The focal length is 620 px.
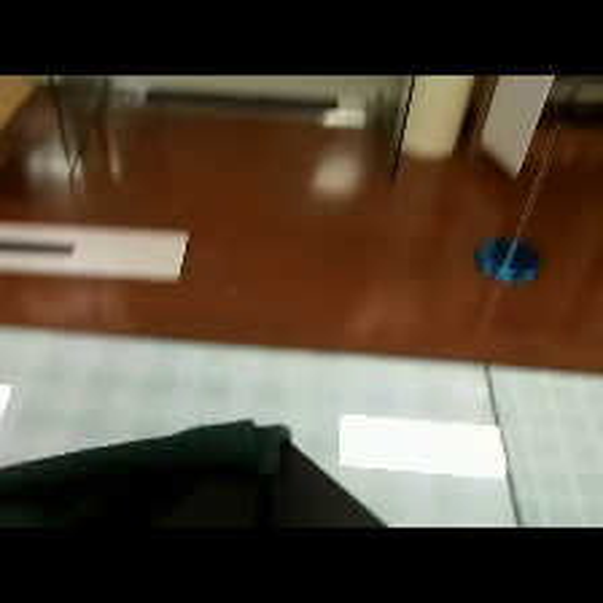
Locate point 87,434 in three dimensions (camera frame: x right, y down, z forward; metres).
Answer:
(-0.233, 0.134, 0.826)

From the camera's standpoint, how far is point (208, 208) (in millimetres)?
1199

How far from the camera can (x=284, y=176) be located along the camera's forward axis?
4.245 ft

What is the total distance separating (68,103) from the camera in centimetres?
147.7

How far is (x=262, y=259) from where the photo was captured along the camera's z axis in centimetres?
109.8

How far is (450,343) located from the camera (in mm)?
975

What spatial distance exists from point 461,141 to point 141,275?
33.54 inches

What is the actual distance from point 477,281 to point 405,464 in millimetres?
421

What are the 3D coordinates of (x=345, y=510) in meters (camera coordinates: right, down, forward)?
(0.019, 0.040, 0.141)

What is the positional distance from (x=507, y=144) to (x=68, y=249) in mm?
847

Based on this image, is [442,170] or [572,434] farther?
[442,170]

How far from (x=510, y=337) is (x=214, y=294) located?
484 mm

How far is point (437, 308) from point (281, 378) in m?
0.310

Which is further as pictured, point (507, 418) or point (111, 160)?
point (111, 160)

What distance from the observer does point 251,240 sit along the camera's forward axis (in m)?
1.133

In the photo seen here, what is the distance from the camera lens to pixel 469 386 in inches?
36.01

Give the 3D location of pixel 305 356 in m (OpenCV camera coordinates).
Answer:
(0.067, 0.033, 0.941)

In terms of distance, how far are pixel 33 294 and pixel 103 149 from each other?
47.2 centimetres

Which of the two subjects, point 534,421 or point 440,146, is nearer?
point 534,421

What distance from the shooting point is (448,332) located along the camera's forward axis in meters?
0.991

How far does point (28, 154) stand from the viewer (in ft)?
4.277
